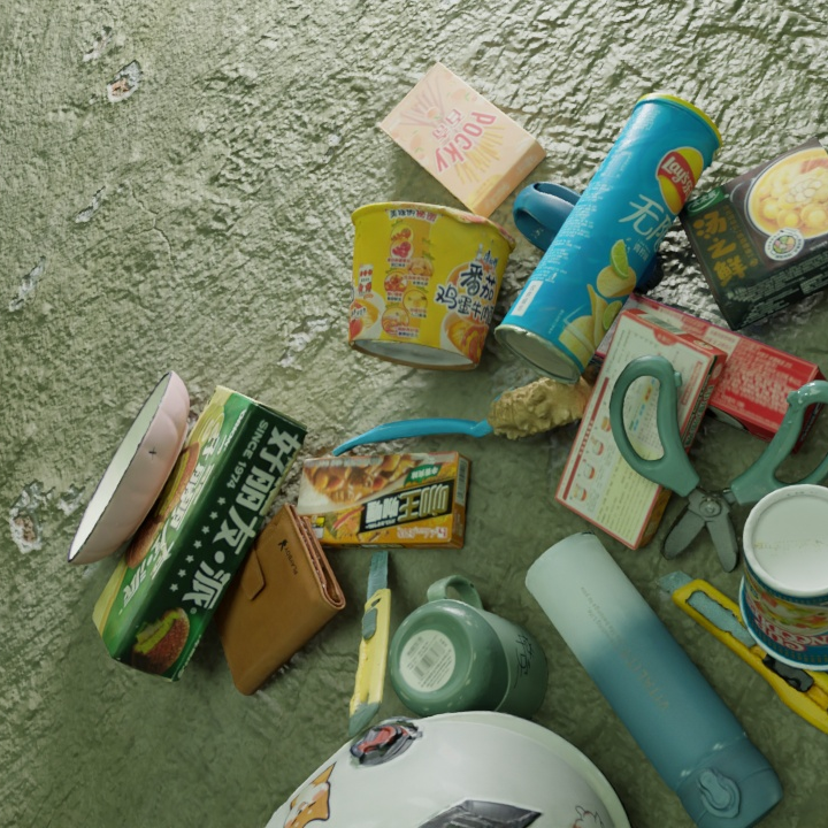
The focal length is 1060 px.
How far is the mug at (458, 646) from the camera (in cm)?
75.6
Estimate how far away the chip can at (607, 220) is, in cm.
75.9
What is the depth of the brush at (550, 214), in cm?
84.4
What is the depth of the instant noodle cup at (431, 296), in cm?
86.5
